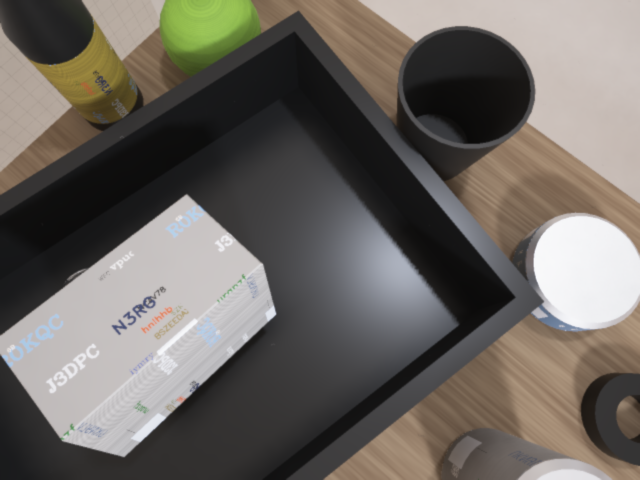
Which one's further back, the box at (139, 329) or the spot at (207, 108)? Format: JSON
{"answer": "spot at (207, 108)"}
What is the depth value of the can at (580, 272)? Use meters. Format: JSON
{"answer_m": 0.34}
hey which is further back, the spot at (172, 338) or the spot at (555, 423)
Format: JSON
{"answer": "spot at (555, 423)"}
